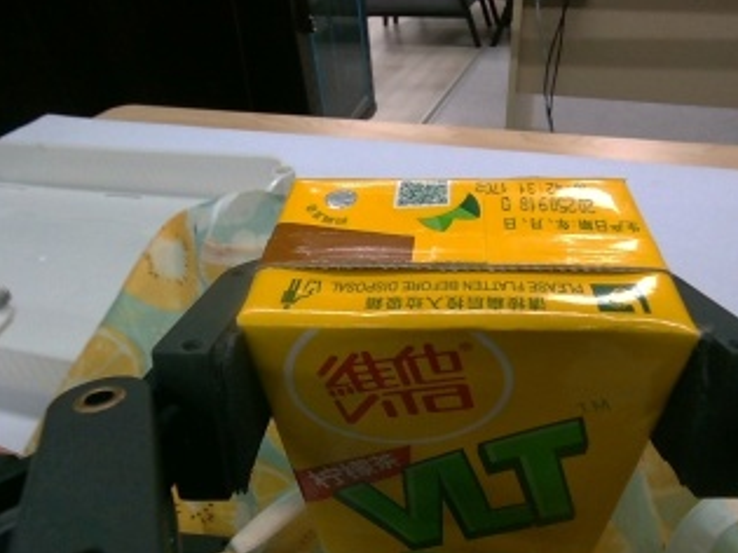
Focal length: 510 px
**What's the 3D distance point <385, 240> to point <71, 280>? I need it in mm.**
332 mm

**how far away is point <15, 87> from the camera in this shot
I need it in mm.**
1170 mm.

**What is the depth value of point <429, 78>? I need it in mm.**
About 2579 mm.

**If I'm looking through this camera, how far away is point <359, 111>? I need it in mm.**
About 2019 mm.

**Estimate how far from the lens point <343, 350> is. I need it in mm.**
It's 74 mm away.

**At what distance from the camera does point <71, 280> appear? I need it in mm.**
Maybe 352 mm.

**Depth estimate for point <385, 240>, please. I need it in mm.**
85 mm from the camera.

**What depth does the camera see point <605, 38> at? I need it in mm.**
Around 1284 mm.

